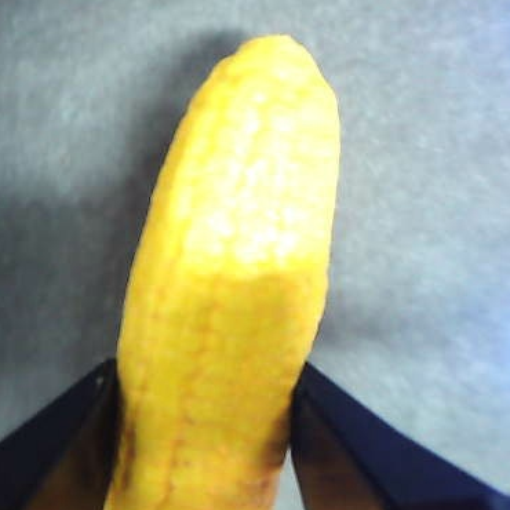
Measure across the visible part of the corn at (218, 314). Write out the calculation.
Actual span ≈ 3.4 cm
Opposite edges: (125, 299), (314, 330)
Apparent span = √((314 - 125)² + (330 - 299)²) = 192 px
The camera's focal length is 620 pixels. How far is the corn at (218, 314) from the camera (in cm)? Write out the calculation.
Distance = focal length × actual span / apparent span = 620 × 3.4 / 192 = 11.0 cm
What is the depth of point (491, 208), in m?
0.143
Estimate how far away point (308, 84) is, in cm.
11.0
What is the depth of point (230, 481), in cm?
9.1
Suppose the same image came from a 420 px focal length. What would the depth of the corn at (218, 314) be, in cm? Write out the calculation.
Distance = focal length × actual span / apparent span = 420 × 3.4 / 192 = 7.4 cm
